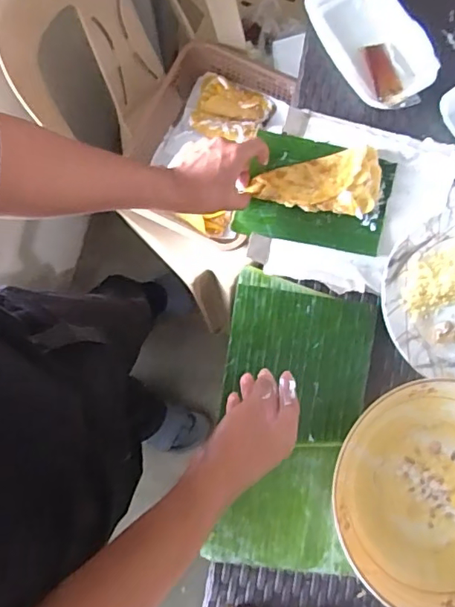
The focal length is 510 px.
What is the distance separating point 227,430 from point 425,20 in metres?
0.594

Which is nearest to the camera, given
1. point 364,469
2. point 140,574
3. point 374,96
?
point 140,574

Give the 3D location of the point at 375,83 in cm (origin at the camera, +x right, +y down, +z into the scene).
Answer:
(18.9, -28.1, 63.9)

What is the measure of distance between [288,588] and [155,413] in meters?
0.676

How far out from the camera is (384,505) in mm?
567

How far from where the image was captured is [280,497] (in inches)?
23.33

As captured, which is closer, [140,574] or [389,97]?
[140,574]

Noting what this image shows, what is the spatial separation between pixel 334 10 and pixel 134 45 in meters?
0.362

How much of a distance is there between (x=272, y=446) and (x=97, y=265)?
3.153 ft

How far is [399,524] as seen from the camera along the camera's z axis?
56.6cm

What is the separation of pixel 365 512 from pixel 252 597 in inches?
6.18

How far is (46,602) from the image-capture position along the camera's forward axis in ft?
1.155

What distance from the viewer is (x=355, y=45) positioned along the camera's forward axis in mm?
652

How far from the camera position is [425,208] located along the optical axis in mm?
616

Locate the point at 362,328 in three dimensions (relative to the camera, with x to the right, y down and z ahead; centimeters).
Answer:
(16.4, 3.0, 61.3)

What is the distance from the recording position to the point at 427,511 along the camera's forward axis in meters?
0.572

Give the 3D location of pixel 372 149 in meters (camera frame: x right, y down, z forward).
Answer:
(0.179, -0.191, 0.621)

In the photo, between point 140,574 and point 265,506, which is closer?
point 140,574

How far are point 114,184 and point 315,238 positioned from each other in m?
0.262

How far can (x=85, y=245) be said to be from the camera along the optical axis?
4.192 feet

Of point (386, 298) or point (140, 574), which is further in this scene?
point (386, 298)

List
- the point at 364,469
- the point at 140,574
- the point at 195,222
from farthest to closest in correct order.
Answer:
the point at 195,222 > the point at 364,469 > the point at 140,574

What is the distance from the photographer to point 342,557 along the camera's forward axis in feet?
1.884
